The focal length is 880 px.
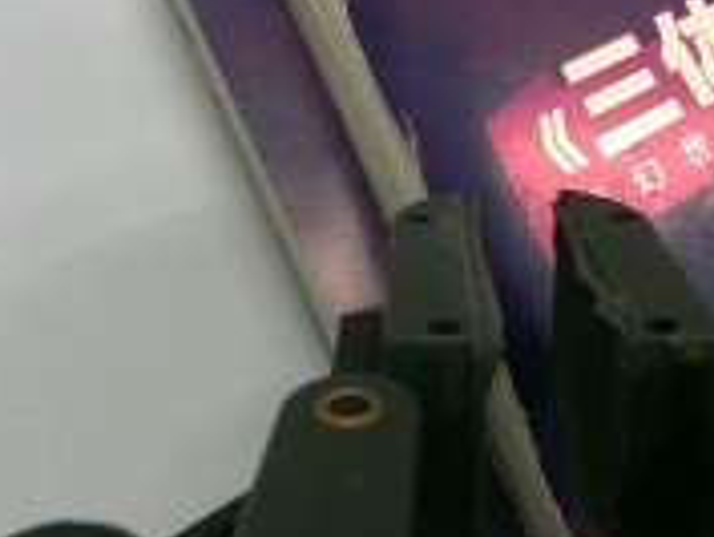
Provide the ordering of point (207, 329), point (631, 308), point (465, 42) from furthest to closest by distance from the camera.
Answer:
1. point (207, 329)
2. point (465, 42)
3. point (631, 308)

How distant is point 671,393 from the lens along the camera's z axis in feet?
0.228

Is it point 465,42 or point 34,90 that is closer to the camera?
point 465,42

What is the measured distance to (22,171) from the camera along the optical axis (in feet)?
0.421

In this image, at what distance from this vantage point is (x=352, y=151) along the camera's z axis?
0.104m

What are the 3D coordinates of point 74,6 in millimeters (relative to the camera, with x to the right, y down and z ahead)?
(-44, -41, 138)

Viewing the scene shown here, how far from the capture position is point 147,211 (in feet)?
0.425

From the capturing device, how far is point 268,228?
0.433 ft

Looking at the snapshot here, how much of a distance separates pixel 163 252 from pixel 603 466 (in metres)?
0.074

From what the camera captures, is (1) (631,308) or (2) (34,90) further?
(2) (34,90)

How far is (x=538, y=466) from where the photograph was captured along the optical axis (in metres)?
0.092

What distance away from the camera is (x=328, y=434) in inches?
2.62

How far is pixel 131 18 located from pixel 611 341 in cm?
9.9

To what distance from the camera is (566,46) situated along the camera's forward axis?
0.111 m

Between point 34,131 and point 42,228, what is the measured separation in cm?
1.5

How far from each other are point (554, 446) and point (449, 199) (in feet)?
0.094

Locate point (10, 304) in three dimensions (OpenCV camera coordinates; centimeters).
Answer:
(-4.6, 0.5, 12.2)

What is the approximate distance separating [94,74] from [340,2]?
0.167 ft

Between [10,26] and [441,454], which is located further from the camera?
[10,26]

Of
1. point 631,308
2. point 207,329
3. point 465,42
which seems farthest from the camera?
point 207,329

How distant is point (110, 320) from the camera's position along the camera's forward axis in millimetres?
124

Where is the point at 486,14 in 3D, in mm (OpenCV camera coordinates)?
(17, -32, 109)
